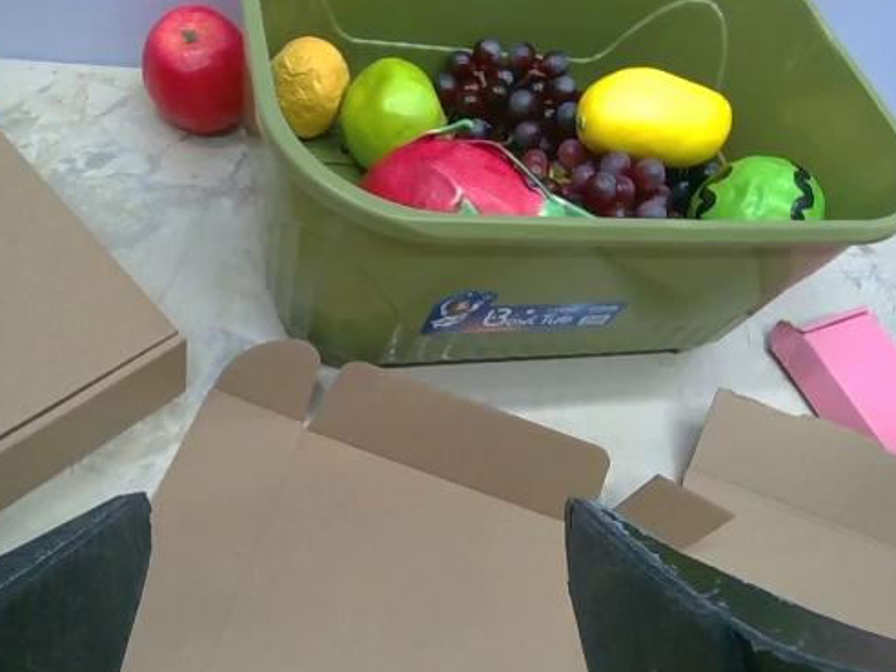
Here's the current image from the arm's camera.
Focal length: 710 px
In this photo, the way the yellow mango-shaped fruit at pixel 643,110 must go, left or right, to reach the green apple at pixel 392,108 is left.
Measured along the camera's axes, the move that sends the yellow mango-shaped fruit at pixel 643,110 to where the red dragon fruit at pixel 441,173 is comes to 13.7 centimeters to the left, 6.5 centimeters down and 7.2 centimeters back.
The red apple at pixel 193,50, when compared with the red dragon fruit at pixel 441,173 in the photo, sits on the left.
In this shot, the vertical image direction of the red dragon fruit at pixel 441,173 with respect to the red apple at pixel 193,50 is down.
